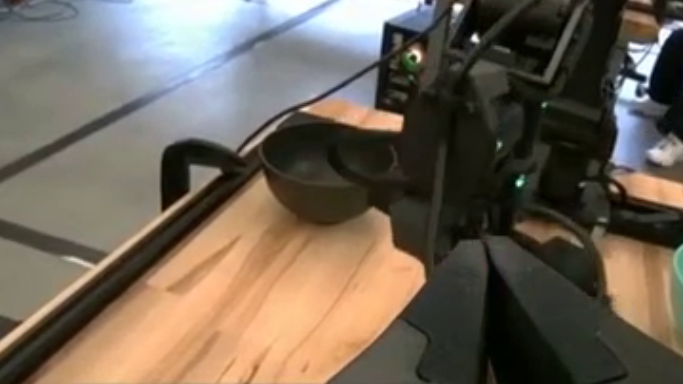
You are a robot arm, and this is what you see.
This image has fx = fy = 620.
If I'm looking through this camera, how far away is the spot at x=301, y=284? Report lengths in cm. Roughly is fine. Maybe 60 cm.
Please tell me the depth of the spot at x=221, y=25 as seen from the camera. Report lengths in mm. The depth is 3935 mm.
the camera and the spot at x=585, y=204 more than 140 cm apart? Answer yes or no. no
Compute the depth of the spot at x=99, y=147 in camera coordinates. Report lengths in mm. 2546 mm.
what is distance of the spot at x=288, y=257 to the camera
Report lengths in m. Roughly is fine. 0.64 m or so.
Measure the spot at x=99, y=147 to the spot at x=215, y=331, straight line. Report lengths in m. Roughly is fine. My estimate is 2.18 m.
